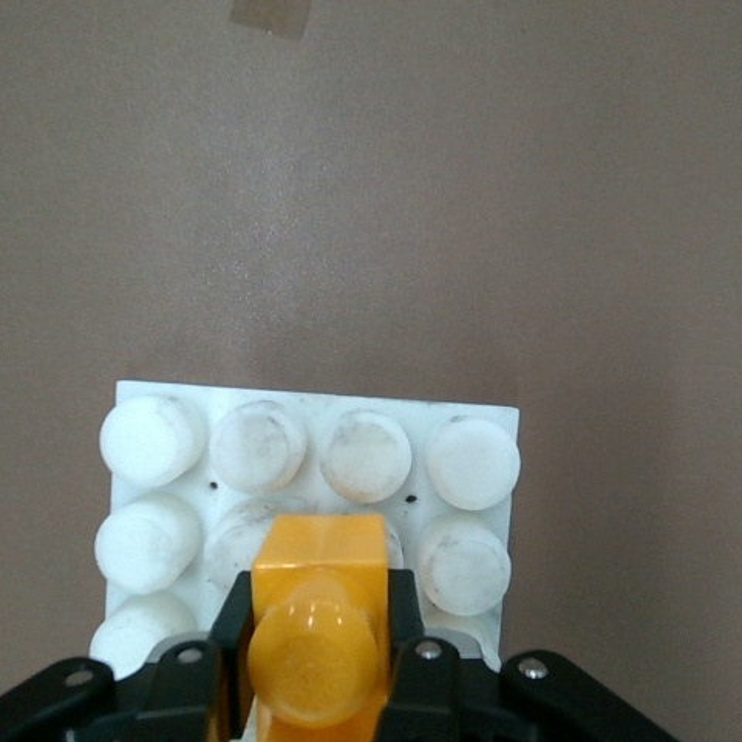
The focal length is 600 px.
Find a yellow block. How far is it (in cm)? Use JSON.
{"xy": [319, 650], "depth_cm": 12.0}
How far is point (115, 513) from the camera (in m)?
0.17
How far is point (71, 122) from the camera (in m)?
0.19
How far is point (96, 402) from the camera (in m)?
0.20
